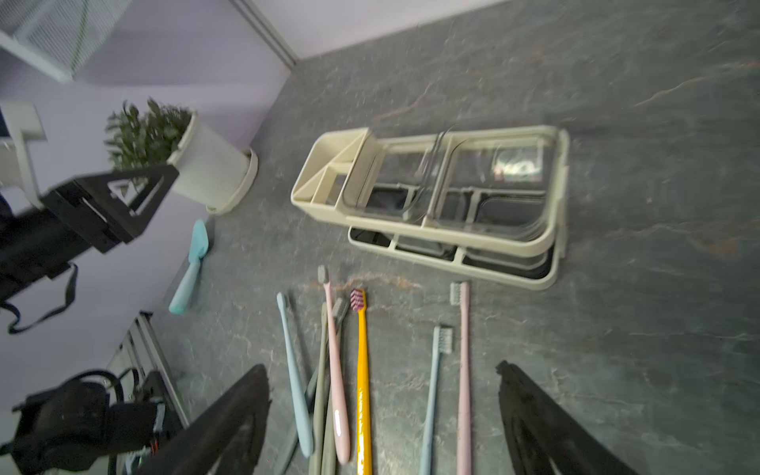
In 3D, how far are the fingertips from the pink brush located at column 460, row 287 in cm?

17.5

